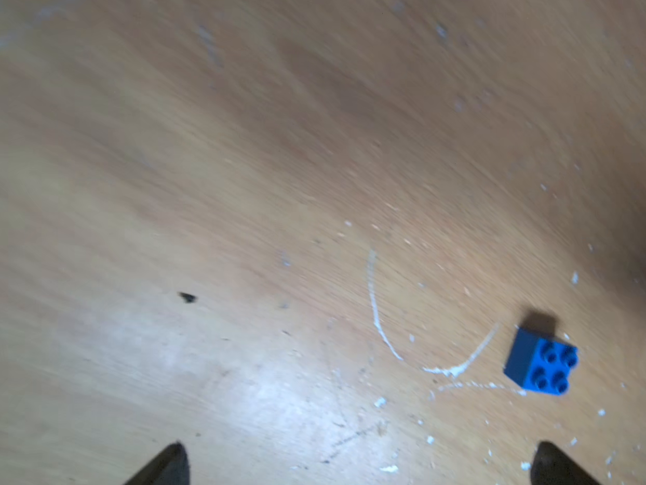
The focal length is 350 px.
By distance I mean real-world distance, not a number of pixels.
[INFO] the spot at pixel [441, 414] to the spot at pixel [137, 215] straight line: 0.21 m
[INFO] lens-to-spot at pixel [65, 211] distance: 0.17 m
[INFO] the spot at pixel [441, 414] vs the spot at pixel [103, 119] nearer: the spot at pixel [103, 119]
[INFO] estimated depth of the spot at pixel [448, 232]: 0.20 m
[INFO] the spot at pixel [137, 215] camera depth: 0.17 m
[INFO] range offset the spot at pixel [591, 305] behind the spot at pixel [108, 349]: 0.05 m
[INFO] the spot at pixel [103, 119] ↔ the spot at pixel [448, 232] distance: 0.18 m
